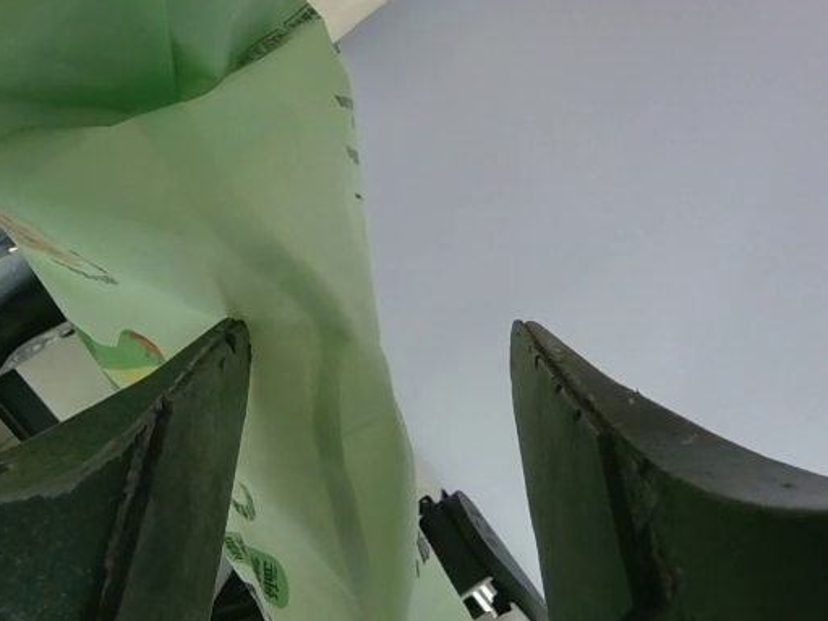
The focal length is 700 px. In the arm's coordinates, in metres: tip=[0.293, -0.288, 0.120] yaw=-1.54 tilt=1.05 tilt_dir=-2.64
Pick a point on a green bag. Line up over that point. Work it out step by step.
Green bag: at (136, 104)
Spot straight below the gripper: (307, 246)
Offset right in the image ≈ -0.011 m
Offset up in the image ≈ -0.013 m (as if seen from straight overhead; perspective puts the point's pixel above the landing spot)
Image right, in the arm's axes = (cos(yaw), sin(yaw)) = (cos(-1.54), sin(-1.54)) = (0.031, -1.000)
Image up, in the arm's axes = (-sin(yaw), cos(yaw)) = (1.000, 0.031)
Move = offset right · image right + offset up · image up = -0.011 · (0.031, -1.000) + (-0.013) · (1.000, 0.031) = (-0.013, 0.011) m
Goal = tip + move = (0.293, -0.288) + (-0.013, 0.011) = (0.280, -0.277) m
Length of the move = √((-0.013)² + 0.011²) = 0.017 m
Already lined up (within 0.02 m)? 0.017 < 0.02, so yes
